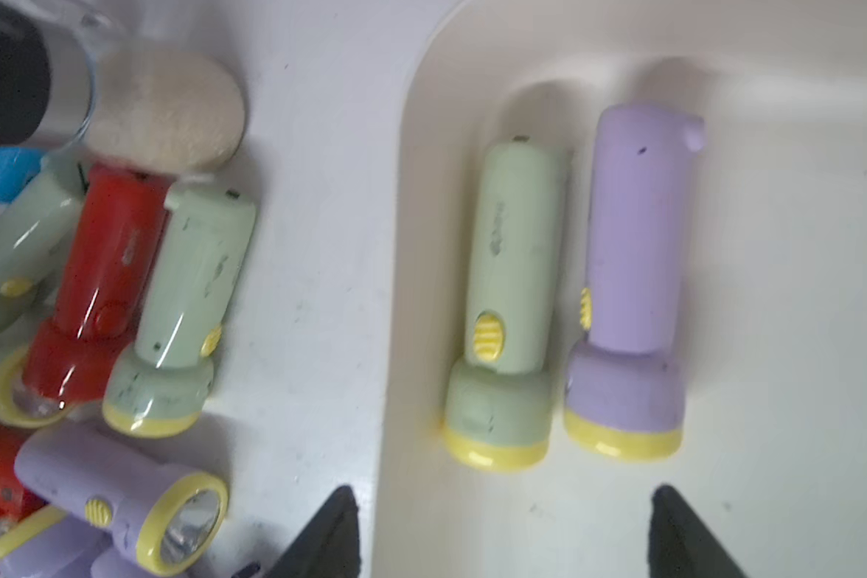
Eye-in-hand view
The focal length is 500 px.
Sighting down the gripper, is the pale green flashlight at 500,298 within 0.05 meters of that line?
yes
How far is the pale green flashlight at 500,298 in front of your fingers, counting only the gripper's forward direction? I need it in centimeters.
Close to 9.8 centimeters.
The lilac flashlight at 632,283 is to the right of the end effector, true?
yes
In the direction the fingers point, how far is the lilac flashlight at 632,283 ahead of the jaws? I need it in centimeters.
Roughly 9.0 centimeters.
